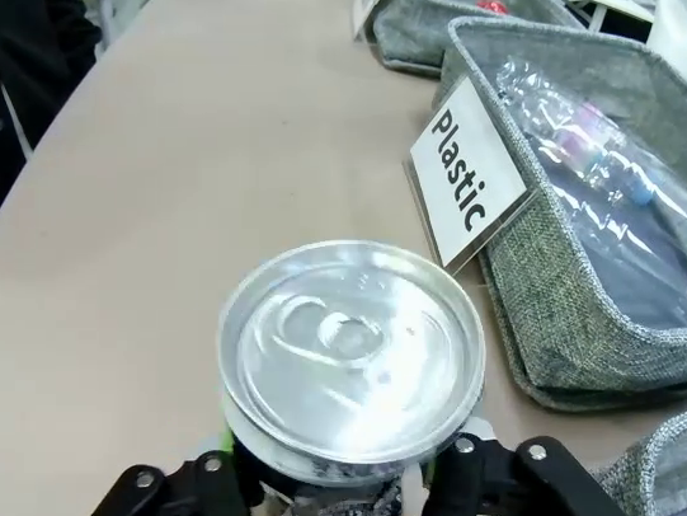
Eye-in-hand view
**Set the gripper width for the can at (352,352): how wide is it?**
~5.9 centimeters

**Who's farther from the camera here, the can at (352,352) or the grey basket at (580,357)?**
the grey basket

